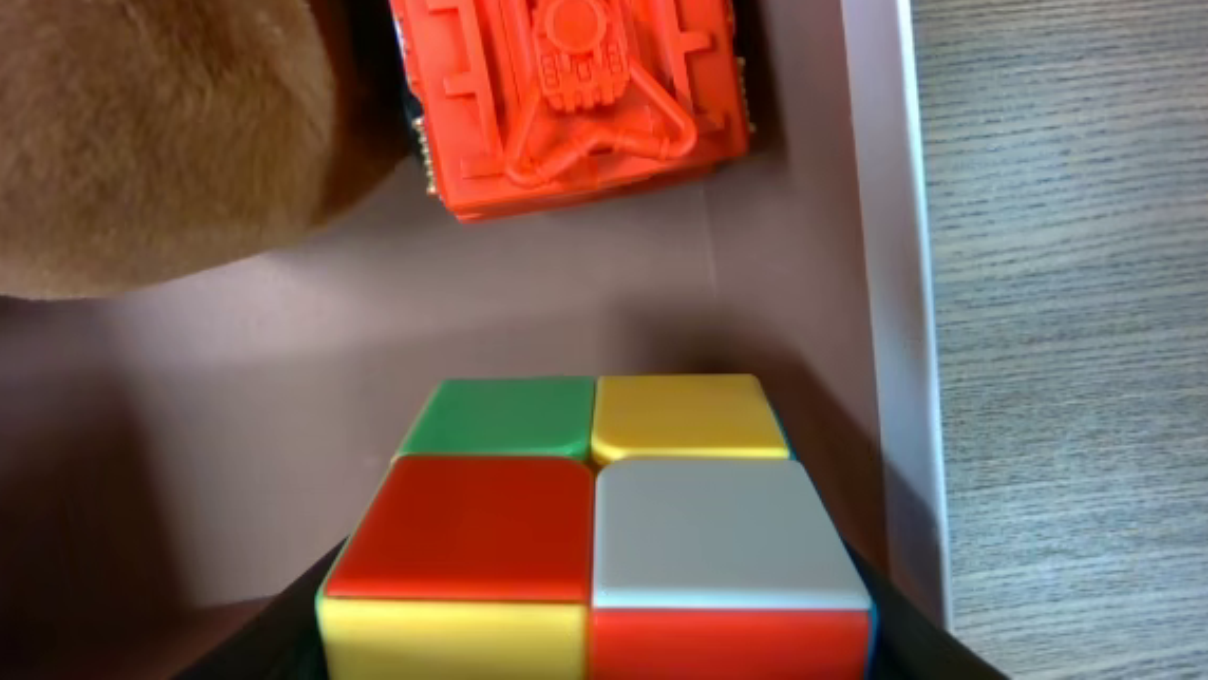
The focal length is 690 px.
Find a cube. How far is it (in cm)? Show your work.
Position in the image: (666, 417)
Endpoints: (595, 420), (774, 414)
Span in the image = √((774 - 595)² + (420 - 414)²) = 179 px
Actual span ≈ 2.3 cm
Distance = focal length × actual span / span in the image = 690 × 2.3 / 179 = 8.9 cm
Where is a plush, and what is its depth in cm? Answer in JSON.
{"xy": [163, 96], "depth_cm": 8.8}
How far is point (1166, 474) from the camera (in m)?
0.188
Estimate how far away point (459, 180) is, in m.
0.097
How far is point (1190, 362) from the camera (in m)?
0.184
